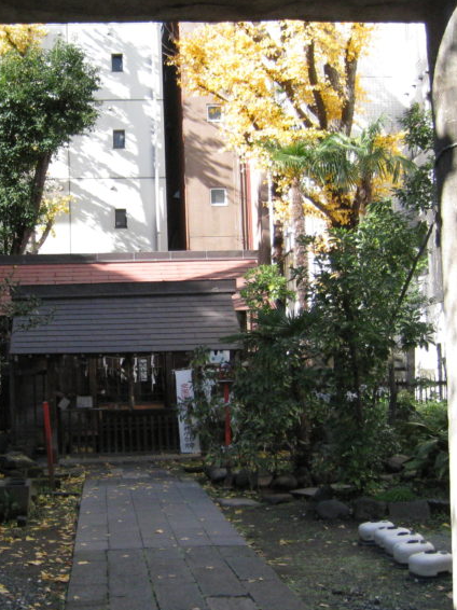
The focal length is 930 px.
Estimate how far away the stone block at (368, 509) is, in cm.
985.9
